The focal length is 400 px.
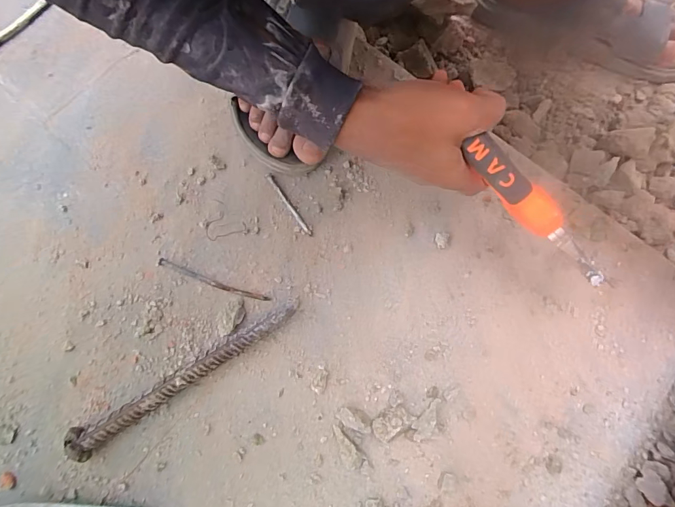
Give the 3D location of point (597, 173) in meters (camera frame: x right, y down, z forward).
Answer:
(0.253, -0.078, 0.387)

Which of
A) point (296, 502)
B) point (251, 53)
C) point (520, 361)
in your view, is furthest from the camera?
point (520, 361)

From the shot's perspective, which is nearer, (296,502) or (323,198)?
(296,502)

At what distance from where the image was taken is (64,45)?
1.380 feet

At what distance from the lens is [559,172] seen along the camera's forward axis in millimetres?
397

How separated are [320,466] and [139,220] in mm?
269

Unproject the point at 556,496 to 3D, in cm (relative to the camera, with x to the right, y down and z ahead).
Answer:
(17.2, 19.1, 31.3)

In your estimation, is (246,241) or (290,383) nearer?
(290,383)

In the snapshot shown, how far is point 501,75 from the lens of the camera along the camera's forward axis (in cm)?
44.0

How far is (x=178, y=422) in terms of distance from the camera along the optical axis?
12.78 inches

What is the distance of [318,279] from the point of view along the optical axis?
0.359 metres

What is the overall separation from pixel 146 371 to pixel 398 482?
0.224 metres

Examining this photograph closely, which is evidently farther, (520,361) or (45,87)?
(45,87)

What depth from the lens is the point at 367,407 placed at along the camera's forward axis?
329 millimetres

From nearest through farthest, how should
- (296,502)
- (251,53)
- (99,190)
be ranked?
1. (251,53)
2. (296,502)
3. (99,190)

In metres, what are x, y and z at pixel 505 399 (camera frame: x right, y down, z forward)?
(0.141, 0.122, 0.334)

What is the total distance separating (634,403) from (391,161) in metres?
0.290

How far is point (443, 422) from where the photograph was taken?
326 millimetres

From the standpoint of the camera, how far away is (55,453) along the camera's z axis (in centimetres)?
31.4

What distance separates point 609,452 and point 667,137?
29.9cm

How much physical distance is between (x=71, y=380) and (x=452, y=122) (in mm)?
354

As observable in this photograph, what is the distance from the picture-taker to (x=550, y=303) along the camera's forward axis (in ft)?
1.168

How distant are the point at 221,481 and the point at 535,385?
0.880ft
